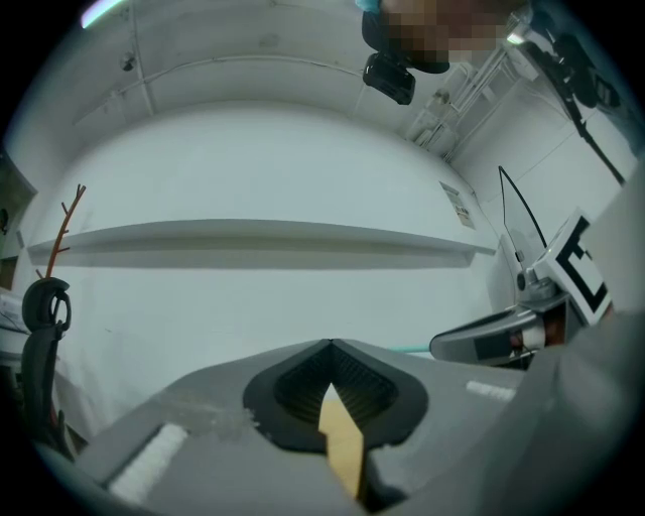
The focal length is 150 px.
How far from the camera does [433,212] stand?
3.145 feet

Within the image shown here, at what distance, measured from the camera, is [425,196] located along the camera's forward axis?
1020 mm

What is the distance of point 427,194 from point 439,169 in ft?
3.178

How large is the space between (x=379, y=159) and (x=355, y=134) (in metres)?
0.379

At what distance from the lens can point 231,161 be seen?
627 mm

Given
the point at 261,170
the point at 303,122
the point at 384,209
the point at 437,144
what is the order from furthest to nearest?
the point at 437,144 > the point at 303,122 > the point at 384,209 > the point at 261,170

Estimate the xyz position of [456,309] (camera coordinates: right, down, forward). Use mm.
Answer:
(965, 372, 880)

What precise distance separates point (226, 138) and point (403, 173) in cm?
129.1

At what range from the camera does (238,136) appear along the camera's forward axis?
0.722 metres

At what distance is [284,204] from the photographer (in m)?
0.606

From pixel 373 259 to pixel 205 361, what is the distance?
35.80 inches

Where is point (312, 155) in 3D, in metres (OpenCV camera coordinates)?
(-0.068, -0.618, 0.801)

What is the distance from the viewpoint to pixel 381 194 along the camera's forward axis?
827mm

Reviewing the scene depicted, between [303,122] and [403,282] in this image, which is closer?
[403,282]

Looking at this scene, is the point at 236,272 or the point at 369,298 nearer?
the point at 236,272

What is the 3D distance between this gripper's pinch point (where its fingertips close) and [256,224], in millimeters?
567

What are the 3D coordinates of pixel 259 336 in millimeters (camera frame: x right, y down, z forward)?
(-252, 300, 530)

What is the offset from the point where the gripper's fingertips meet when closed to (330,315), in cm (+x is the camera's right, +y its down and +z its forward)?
(1.7, 19.3, 52.8)

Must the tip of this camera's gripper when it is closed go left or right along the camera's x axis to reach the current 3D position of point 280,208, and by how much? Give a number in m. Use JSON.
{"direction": "left", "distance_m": 0.187}

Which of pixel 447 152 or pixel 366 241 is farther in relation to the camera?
pixel 447 152

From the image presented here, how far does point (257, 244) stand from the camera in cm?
66.0

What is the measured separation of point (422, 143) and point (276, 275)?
2495 mm

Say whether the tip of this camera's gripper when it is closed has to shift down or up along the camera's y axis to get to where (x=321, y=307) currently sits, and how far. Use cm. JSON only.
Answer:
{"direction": "down", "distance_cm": 15.7}

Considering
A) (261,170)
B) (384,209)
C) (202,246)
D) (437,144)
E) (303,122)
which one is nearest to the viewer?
(202,246)

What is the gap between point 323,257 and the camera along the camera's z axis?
728 mm

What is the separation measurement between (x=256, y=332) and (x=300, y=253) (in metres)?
0.389

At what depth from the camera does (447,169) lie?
1653 millimetres
